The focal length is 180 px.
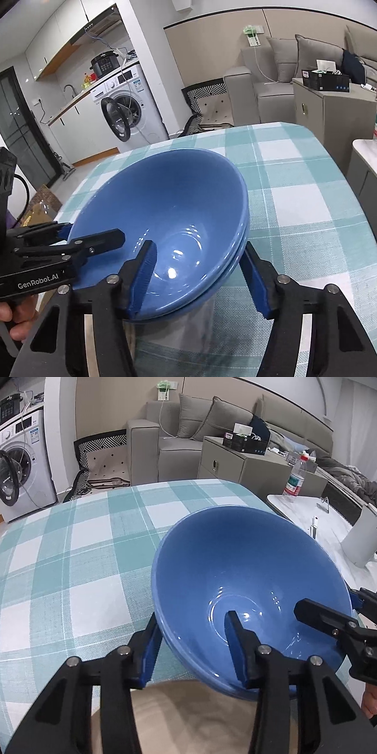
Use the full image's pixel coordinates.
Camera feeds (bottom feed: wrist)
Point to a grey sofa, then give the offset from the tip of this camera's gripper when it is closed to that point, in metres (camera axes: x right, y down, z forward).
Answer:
(180, 459), offset (-0.063, -0.761, 0.930)

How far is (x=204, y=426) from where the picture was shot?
112.8cm

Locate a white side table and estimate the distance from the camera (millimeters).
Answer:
(312, 513), 636 millimeters

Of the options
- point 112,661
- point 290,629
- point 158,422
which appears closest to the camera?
point 112,661

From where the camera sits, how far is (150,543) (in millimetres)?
271

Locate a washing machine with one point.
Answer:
(16, 470)

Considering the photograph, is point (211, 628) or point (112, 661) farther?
point (211, 628)

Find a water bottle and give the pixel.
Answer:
(295, 481)

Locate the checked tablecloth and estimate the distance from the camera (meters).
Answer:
[66, 566], 0.224 meters

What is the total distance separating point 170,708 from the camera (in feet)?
0.393

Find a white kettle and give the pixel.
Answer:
(370, 542)

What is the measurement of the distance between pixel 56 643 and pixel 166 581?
0.167 meters

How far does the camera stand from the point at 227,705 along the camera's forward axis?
122mm

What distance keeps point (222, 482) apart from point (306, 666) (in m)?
0.481

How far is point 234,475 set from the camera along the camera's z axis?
27.06 inches

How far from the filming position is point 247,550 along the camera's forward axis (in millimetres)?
181

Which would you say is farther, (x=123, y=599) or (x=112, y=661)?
(x=123, y=599)

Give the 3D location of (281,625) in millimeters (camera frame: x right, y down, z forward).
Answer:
(96, 62, 158)

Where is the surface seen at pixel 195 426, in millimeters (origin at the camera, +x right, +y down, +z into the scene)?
(46, -1225, 1216)

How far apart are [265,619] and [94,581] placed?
216mm

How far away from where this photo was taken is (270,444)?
3.666 feet

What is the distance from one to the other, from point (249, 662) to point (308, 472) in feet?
3.413
